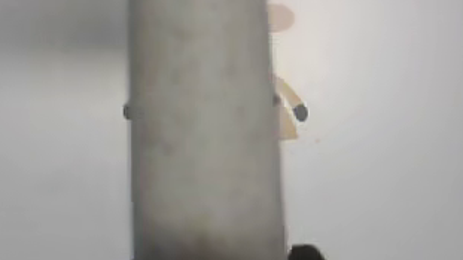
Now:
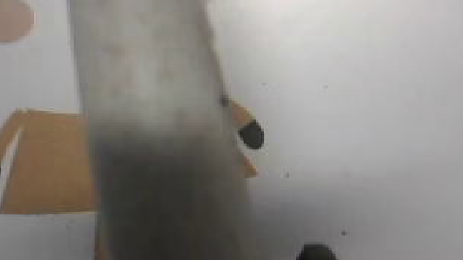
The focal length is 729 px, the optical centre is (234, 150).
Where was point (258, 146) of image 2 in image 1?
[303, 119]
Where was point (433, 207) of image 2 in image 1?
[402, 174]
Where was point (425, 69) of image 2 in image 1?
[407, 90]
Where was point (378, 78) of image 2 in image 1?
[380, 91]
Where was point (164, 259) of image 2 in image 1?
moved
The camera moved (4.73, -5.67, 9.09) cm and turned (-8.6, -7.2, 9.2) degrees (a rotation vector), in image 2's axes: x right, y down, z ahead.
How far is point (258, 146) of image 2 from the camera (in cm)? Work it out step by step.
Same point in image 1: (303, 119)
Lens distortion: small
Corrected for the turn = (303, 119) rotated by (8.6, 7.2, -9.2) degrees = (384, -12)
Disparity in y = -12 - 146 = -158 px
Pixels from centre = -12 - 150 = -162 px
Depth = (focal length · move down - pixels from centre · move ahead) / disparity = (729 · (-5.67) - (-162) · 9.09) / (-158) = (-4133.43 - (-1472.58)) / (-158) = -2660.85 / (-158) = 16.8 cm
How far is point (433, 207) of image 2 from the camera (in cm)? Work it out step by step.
Same point in image 1: (402, 174)
Lens distortion: small
Corrected for the turn = (402, 174) rotated by (8.6, 7.2, -9.2) degrees = (497, 27)
Disparity in y = 27 - 207 = -180 px
Pixels from centre = 27 - 150 = -123 px
Depth = (focal length · move down - pixels from centre · move ahead) / disparity = (729 · (-5.67) - (-123) · 9.09) / (-180) = (-4133.43 - (-1118.07)) / (-180) = -3015.36 / (-180) = 16.8 cm
